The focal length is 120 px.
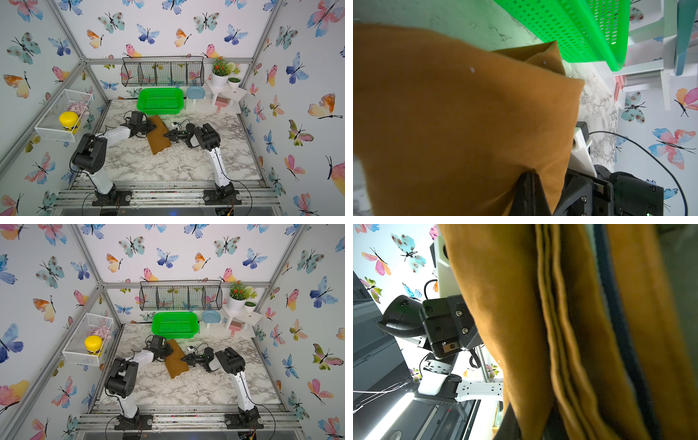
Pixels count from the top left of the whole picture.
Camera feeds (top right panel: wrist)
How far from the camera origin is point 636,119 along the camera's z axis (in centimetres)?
60.5

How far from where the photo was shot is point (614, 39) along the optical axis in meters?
0.24

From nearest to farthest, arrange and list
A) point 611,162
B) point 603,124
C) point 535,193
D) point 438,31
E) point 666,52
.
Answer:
point 535,193 < point 438,31 < point 666,52 < point 603,124 < point 611,162

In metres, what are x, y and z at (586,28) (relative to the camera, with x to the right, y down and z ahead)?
(0.063, -0.081, 0.127)

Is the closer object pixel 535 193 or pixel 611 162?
pixel 535 193

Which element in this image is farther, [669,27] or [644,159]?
[644,159]

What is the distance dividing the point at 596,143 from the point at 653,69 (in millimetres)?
293

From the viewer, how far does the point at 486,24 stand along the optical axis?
0.15 m

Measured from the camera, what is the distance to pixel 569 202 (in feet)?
0.47

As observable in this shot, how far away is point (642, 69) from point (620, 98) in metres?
0.17

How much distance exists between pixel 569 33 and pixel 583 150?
0.15m

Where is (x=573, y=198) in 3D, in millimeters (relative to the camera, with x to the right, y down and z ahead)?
(56, 100, 146)

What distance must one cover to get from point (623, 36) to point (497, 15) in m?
0.24

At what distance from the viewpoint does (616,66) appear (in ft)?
0.64

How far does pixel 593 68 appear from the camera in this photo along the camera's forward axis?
0.36 m

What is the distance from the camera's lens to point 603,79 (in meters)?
0.41

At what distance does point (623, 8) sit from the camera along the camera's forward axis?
241 mm
